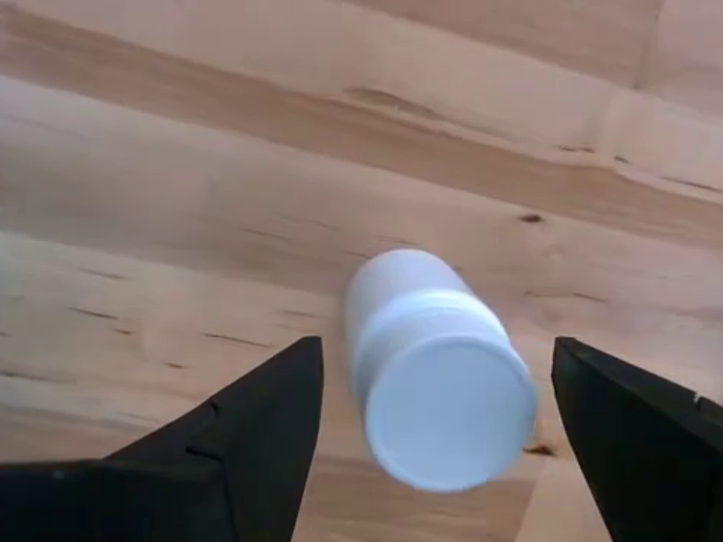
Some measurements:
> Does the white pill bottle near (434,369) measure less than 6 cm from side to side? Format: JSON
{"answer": true}
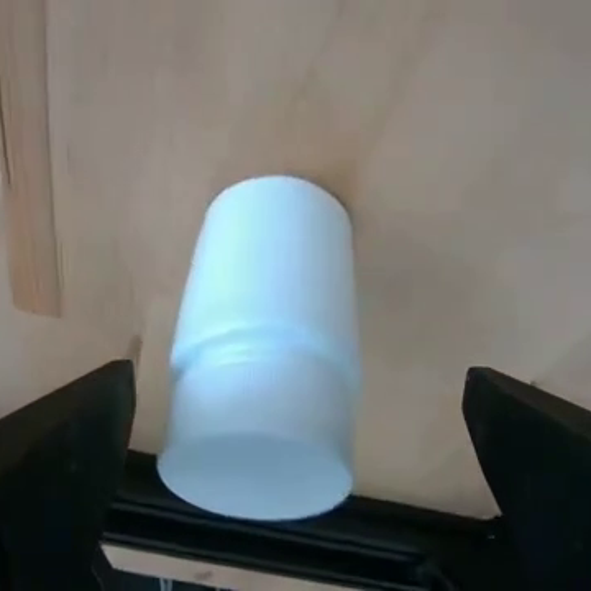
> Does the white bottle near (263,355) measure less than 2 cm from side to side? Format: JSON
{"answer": false}
